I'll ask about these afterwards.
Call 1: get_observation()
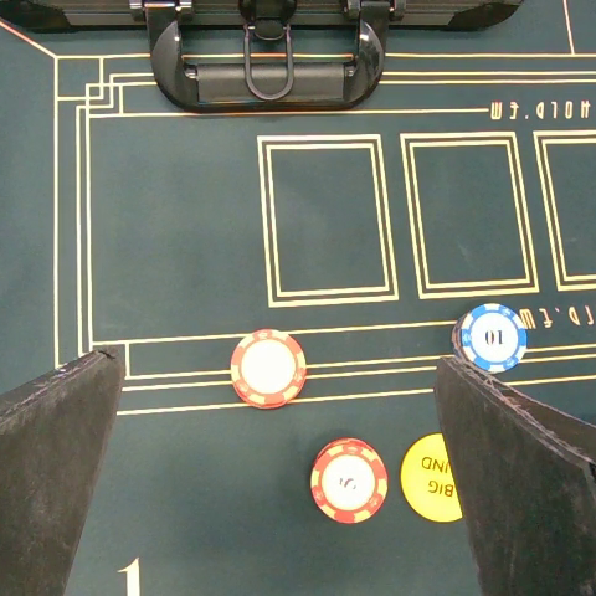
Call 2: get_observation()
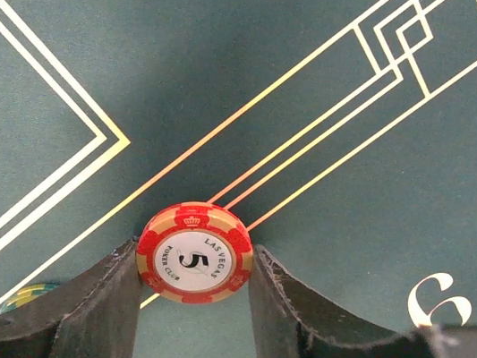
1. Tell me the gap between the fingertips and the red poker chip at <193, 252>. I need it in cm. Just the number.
1.6
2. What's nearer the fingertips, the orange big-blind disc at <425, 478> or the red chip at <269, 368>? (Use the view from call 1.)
red chip
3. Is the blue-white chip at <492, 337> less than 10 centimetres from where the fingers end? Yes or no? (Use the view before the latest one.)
no
